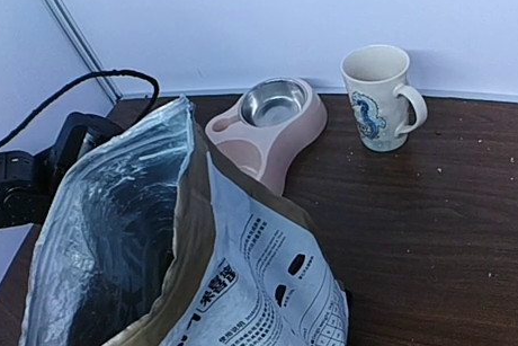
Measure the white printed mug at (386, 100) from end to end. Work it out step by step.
Physical size ≈ 15.2 cm
Edges: (370, 45), (400, 144)
Size in pixels = √((400 - 370)² + (144 - 45)²) = 103 px
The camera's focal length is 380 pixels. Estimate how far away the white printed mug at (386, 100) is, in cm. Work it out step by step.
Depth = focal length × physical size / size in pixels = 380 × 15.2 / 103 = 56.1 cm
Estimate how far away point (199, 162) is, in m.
0.194
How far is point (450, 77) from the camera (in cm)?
61.2
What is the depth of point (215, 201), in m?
0.200
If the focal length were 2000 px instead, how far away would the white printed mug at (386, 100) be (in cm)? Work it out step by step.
Depth = focal length × physical size / size in pixels = 2000 × 15.2 / 103 = 295.1 cm
